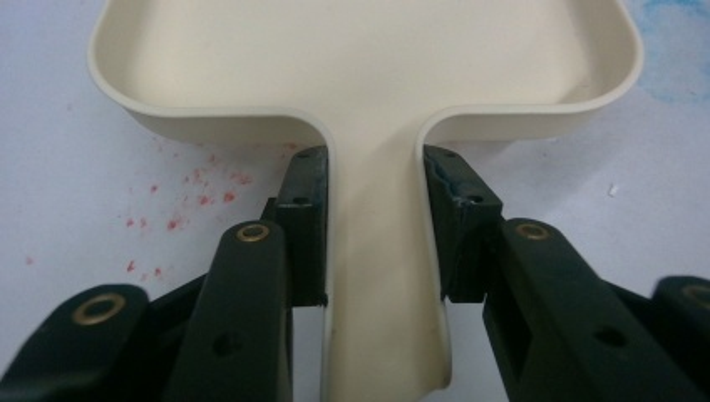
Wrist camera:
Answer this for the image: the surface at (102,175) closer to the camera than the surface at (464,47)? Format: JSON Answer: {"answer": false}
Please tell me the depth of the surface at (39,210) as seen from the camera. Report lengths in centimeters. Format: JSON Answer: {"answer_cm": 14.5}
Guess how far the surface at (345,126) is from the lens. Report lengths in centimeters. Format: JSON Answer: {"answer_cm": 10.5}
The surface at (312,81) or the surface at (246,211): which one is farther away from the camera? Format: JSON Answer: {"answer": "surface at (246,211)"}
camera to the surface at (163,51) distance pls
Report lengths in centimeters. Format: JSON Answer: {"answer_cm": 11.5}
Measure how far the surface at (163,51) and the surface at (345,126) are from each other. Report lengths in centimeters. Format: JSON Answer: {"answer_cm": 6.5}
In three-dimensional space, how far apart are the surface at (39,210) and the surface at (312,81)? Report lengths in centimeters. Format: JSON Answer: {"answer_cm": 12.6}
